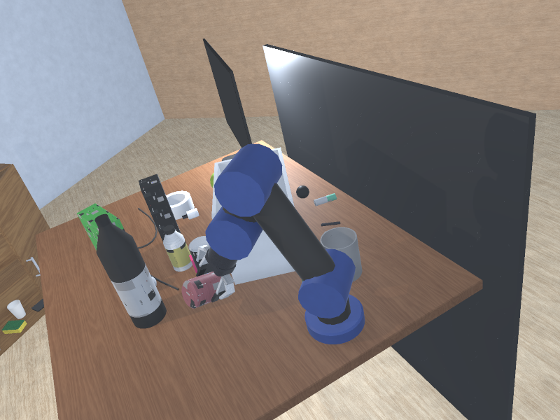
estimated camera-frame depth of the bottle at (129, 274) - 1.11 m.
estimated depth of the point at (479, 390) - 1.52 m.
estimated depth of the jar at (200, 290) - 1.10 m.
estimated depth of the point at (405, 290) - 1.12 m.
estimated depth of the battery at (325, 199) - 1.49 m.
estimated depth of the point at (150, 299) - 1.17 m.
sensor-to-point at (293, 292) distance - 1.19 m.
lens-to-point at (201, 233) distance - 1.51 m.
